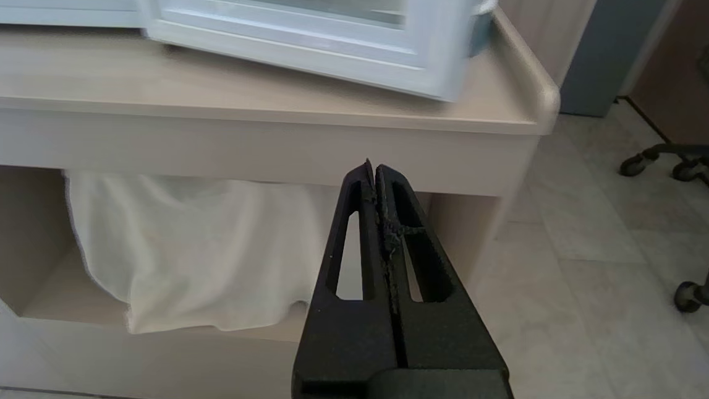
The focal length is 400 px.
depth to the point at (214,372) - 83.9cm.
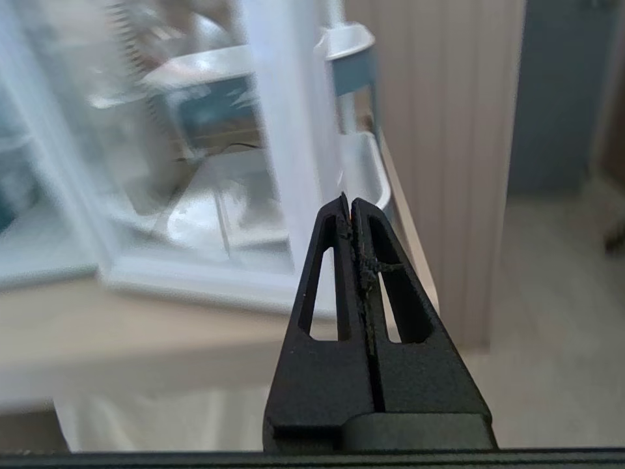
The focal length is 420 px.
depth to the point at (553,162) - 204.4cm.
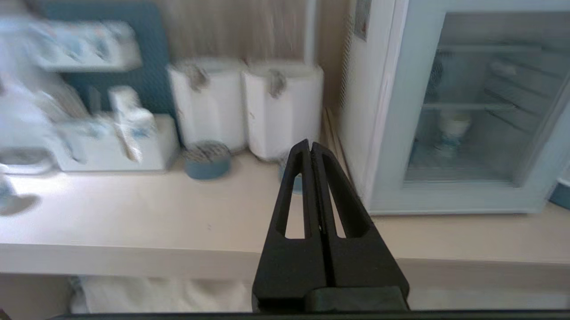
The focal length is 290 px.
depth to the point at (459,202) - 60.5cm.
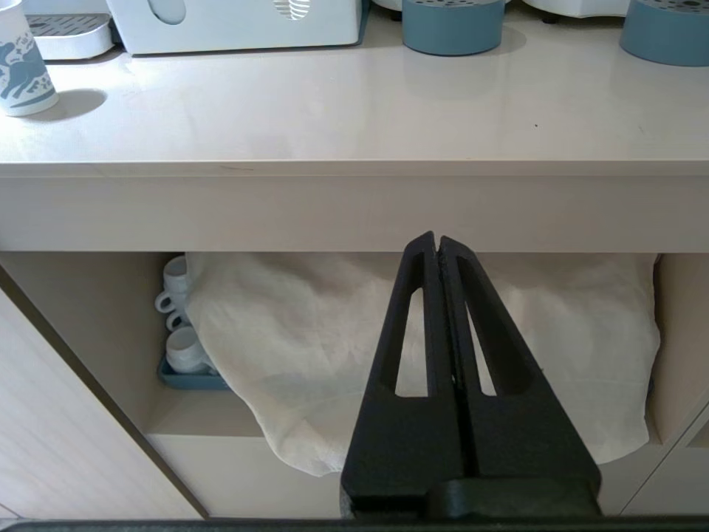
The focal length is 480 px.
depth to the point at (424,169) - 38.7cm.
